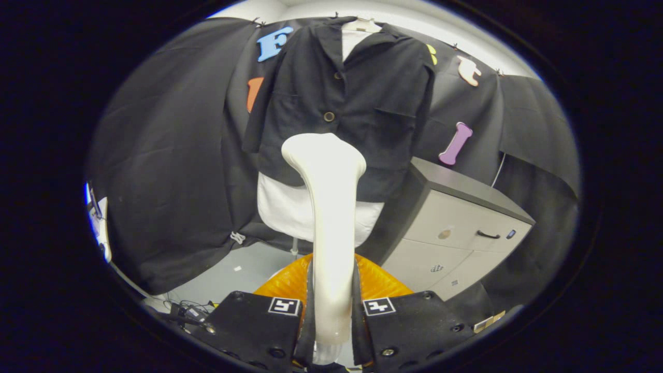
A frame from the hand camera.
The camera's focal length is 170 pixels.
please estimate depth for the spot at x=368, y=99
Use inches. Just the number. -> 12.7
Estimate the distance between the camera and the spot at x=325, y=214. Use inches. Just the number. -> 5.3
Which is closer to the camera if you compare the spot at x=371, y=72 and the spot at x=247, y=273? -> spot at x=371, y=72
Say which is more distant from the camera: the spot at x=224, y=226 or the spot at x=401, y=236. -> spot at x=224, y=226
